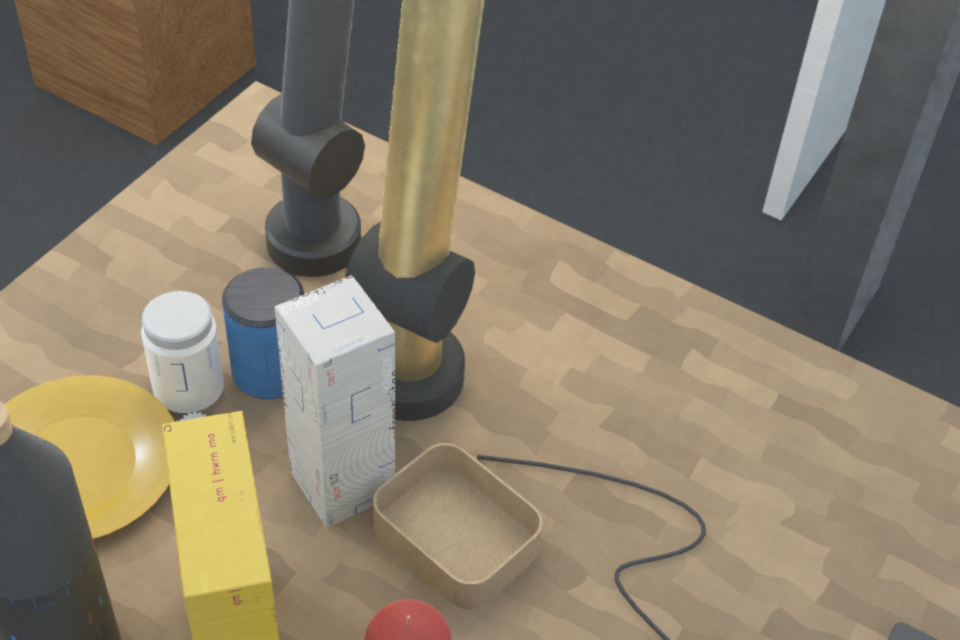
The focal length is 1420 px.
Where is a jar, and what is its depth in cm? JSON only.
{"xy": [182, 351], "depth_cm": 125.5}
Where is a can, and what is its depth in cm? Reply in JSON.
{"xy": [256, 328], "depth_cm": 125.6}
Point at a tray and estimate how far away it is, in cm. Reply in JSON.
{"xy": [457, 525], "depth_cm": 124.8}
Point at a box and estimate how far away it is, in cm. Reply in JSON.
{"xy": [219, 530], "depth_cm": 98.5}
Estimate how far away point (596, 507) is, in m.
1.271
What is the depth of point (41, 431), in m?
1.294
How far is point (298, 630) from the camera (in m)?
1.175
